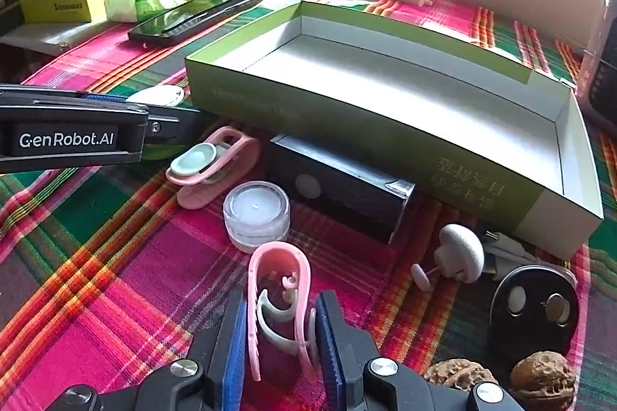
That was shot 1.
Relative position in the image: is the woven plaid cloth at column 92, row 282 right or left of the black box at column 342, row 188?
left
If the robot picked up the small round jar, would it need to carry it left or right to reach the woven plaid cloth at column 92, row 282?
left
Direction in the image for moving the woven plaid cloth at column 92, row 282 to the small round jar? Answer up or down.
up
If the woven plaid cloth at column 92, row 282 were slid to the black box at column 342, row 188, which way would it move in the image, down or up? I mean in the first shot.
up
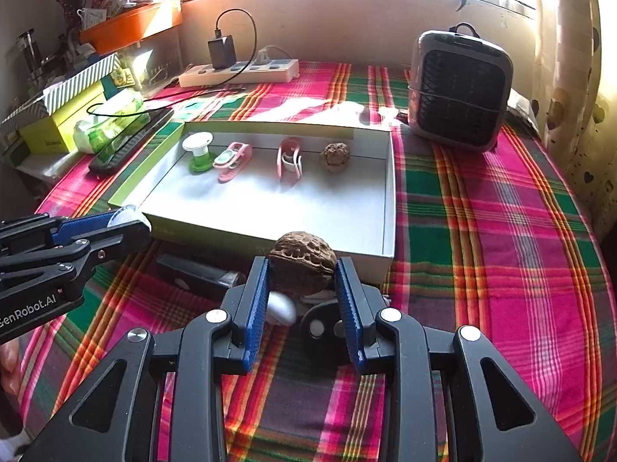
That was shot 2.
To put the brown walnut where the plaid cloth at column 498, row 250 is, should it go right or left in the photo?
right
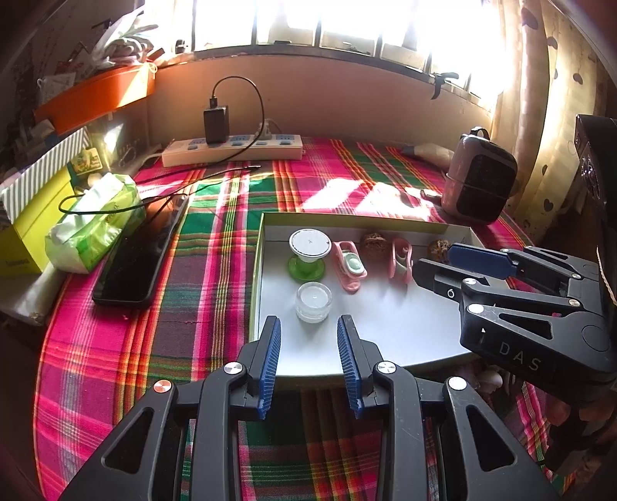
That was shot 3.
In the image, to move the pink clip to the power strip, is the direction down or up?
up
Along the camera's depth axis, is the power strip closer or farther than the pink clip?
farther
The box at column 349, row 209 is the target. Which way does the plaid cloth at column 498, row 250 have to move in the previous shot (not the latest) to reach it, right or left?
left
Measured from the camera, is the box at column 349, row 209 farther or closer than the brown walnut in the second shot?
farther
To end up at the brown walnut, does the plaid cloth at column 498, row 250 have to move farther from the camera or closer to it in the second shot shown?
closer
